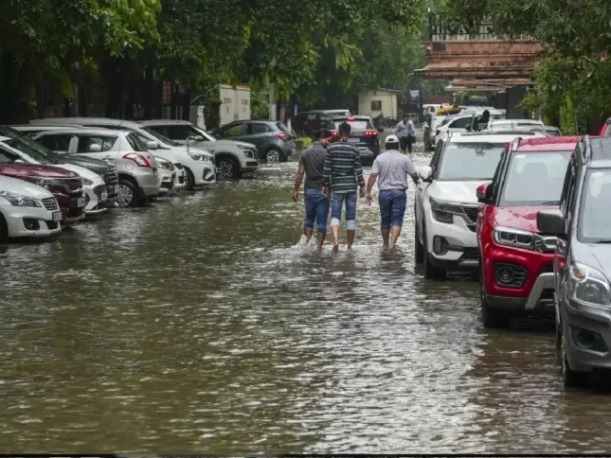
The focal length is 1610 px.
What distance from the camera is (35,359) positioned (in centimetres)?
1208

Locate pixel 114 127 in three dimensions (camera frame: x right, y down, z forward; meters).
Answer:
(-4.10, -2.18, 34.49)

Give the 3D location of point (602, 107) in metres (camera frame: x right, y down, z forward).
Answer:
(4.60, -1.89, 25.05)

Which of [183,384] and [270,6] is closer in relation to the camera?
[183,384]

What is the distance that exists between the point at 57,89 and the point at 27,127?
14.1 meters

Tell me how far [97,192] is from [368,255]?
795 cm

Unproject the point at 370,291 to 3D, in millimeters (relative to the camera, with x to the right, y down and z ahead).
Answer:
(667, 643, 16430)

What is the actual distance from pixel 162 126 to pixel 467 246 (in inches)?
997

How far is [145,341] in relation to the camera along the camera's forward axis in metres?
13.0

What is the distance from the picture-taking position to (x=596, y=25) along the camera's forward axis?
20056 mm

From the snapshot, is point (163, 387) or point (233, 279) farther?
point (233, 279)

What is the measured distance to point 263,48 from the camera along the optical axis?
150 feet

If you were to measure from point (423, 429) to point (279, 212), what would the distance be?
65.9ft

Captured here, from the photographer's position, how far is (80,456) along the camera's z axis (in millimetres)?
8425

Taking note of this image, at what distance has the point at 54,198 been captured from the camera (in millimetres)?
23118

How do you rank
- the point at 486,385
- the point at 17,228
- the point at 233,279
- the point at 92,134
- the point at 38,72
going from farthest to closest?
the point at 38,72 → the point at 92,134 → the point at 17,228 → the point at 233,279 → the point at 486,385

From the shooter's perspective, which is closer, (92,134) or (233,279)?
(233,279)

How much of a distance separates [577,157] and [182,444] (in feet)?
15.4

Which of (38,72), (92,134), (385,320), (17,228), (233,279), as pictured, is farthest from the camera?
(38,72)

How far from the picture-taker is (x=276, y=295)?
16.2m

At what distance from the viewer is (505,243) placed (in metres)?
13.5

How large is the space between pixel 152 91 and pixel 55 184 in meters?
28.6

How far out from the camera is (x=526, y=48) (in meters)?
47.3
